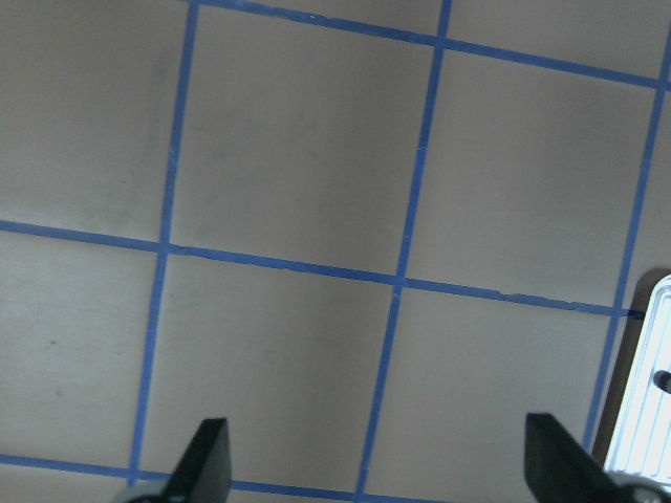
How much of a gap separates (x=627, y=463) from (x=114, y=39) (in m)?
0.694

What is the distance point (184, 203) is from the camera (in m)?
0.475

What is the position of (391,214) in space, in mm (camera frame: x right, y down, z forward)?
(54, -38, 490)

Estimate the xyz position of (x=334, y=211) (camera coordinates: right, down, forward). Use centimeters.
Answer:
(-0.3, -4.0, 48.6)

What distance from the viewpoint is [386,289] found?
49.9cm

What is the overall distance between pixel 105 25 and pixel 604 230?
531 mm

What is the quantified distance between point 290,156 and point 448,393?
0.972 ft

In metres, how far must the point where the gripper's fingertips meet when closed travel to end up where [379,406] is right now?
0.371

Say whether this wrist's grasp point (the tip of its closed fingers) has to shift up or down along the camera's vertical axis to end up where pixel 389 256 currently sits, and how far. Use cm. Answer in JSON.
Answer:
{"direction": "up", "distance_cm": 5.3}

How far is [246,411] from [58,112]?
344 millimetres

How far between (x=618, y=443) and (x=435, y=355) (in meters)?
0.235

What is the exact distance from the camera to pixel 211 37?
1.501 feet

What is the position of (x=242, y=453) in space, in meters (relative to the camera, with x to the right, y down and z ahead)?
(-0.099, 0.211, 0.511)

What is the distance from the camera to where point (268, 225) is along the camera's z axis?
1.585ft

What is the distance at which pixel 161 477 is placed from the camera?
1.669 ft

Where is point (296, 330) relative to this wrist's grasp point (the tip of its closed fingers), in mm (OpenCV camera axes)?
(-54, 23, 338)

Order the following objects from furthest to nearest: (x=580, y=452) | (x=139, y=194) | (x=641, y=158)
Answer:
(x=641, y=158)
(x=139, y=194)
(x=580, y=452)

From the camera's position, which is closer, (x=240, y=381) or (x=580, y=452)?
(x=580, y=452)

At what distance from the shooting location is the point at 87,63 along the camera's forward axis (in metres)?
0.453

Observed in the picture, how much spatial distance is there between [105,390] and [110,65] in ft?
1.042

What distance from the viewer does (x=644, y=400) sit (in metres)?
0.535

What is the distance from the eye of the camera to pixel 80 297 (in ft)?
1.571

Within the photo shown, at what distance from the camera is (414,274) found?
499 mm

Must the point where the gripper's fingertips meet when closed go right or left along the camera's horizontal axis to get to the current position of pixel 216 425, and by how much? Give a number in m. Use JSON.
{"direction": "left", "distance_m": 0.046}

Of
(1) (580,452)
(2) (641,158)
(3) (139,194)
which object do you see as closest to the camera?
(1) (580,452)

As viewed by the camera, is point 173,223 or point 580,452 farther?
point 173,223

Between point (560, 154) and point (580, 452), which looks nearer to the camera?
point (580, 452)
